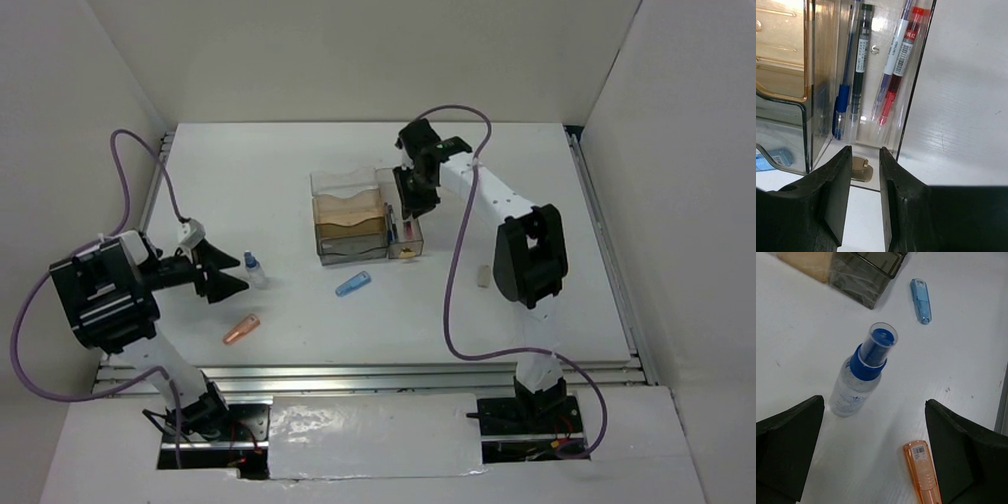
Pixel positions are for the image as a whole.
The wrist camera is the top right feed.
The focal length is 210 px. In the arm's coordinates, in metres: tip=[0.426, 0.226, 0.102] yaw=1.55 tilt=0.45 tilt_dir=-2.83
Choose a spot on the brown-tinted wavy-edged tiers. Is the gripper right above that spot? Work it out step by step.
Brown-tinted wavy-edged tiers: at (758, 47)
Where the gripper would land: (879, 111)
Gap right in the picture ≈ -0.127 m
Gap up in the picture ≈ 0.063 m
Picture right, in the arm's axes = (cos(yaw), sin(yaw)) = (cos(1.55), sin(1.55)) = (0.021, 1.000)
Picture up, in the arm's axes = (-sin(yaw), cos(yaw)) = (-1.000, 0.021)
Move = gap right × picture right + gap up × picture up = -0.127 × (0.021, 1.000) + 0.063 × (-1.000, 0.021) = (-0.066, -0.126) m
Target = tip + move = (0.426, 0.226) + (-0.066, -0.126) = (0.360, 0.100) m
Distance to move = √((-0.066)² + (-0.126)²) = 0.142 m
Lined up (within 0.02 m)? 0.142 ≥ 0.02, so no
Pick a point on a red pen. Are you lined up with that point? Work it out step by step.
Red pen: at (892, 90)
Where the gripper would land: (879, 111)
Gap right in the picture ≈ 0.012 m
Gap up in the picture ≈ 0.024 m
Picture right, in the arm's axes = (cos(yaw), sin(yaw)) = (cos(1.55), sin(1.55)) = (0.021, 1.000)
Picture up, in the arm's axes = (-sin(yaw), cos(yaw)) = (-1.000, 0.021)
Move = gap right × picture right + gap up × picture up = 0.012 × (0.021, 1.000) + 0.024 × (-1.000, 0.021) = (-0.024, 0.013) m
Target = tip + move = (0.426, 0.226) + (-0.024, 0.013) = (0.402, 0.239) m
Distance to move = √((-0.024)² + 0.013²) = 0.027 m
Lined up (within 0.02 m)? 0.027 ≥ 0.02, so no
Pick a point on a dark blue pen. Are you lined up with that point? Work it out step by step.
Dark blue pen: at (843, 89)
Where the gripper would land: (879, 111)
Gap right in the picture ≈ -0.037 m
Gap up in the picture ≈ 0.024 m
Picture right, in the arm's axes = (cos(yaw), sin(yaw)) = (cos(1.55), sin(1.55)) = (0.021, 1.000)
Picture up, in the arm's axes = (-sin(yaw), cos(yaw)) = (-1.000, 0.021)
Move = gap right × picture right + gap up × picture up = -0.037 × (0.021, 1.000) + 0.024 × (-1.000, 0.021) = (-0.025, -0.036) m
Target = tip + move = (0.426, 0.226) + (-0.025, -0.036) = (0.401, 0.190) m
Distance to move = √((-0.025)² + (-0.036)²) = 0.044 m
Lined up (within 0.02 m)? 0.044 ≥ 0.02, so no
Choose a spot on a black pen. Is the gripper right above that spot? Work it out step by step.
Black pen: at (860, 57)
Where the gripper would land: (879, 111)
Gap right in the picture ≈ -0.018 m
Gap up in the picture ≈ 0.055 m
Picture right, in the arm's axes = (cos(yaw), sin(yaw)) = (cos(1.55), sin(1.55)) = (0.021, 1.000)
Picture up, in the arm's axes = (-sin(yaw), cos(yaw)) = (-1.000, 0.021)
Move = gap right × picture right + gap up × picture up = -0.018 × (0.021, 1.000) + 0.055 × (-1.000, 0.021) = (-0.055, -0.017) m
Target = tip + move = (0.426, 0.226) + (-0.055, -0.017) = (0.371, 0.209) m
Distance to move = √((-0.055)² + (-0.017)²) = 0.058 m
Lined up (within 0.02 m)? 0.058 ≥ 0.02, so no
